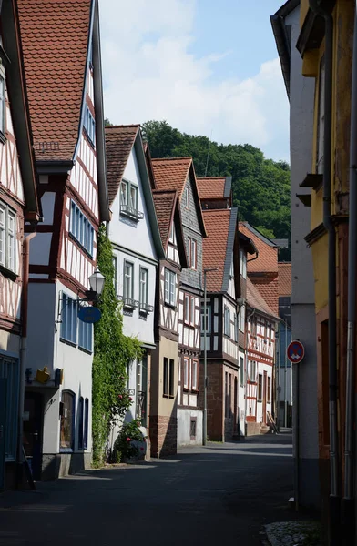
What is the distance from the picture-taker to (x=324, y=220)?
457 inches

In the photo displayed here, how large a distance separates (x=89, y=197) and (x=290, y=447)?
20441 millimetres

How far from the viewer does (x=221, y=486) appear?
2252cm

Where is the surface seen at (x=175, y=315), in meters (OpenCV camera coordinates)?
(-0.11, 1.50, 38.88)

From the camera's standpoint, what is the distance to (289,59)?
20.0 meters

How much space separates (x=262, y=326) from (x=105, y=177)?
37.5 meters

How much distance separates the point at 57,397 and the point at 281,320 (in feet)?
158

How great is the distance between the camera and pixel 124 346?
31.6m

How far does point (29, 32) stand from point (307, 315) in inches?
536

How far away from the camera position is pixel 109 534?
42.6 feet

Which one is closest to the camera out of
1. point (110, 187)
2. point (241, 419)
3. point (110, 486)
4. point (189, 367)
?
point (110, 486)

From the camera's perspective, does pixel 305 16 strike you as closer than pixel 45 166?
Yes

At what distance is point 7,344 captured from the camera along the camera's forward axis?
2108 centimetres

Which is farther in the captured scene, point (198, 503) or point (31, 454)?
point (31, 454)

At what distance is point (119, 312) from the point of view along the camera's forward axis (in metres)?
31.9

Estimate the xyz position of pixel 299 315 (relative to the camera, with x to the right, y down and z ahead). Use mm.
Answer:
(1969, 691, 17875)

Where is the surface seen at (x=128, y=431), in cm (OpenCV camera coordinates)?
(-145, 463, 3192)

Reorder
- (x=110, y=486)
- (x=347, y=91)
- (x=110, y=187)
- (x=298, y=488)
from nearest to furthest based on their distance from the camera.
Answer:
(x=347, y=91), (x=298, y=488), (x=110, y=486), (x=110, y=187)

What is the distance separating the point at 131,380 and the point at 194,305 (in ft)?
42.7

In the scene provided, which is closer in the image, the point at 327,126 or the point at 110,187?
the point at 327,126

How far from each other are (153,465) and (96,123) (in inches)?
383

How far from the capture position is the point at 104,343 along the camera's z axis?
30.4 meters

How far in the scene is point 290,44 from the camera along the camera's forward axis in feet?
61.8
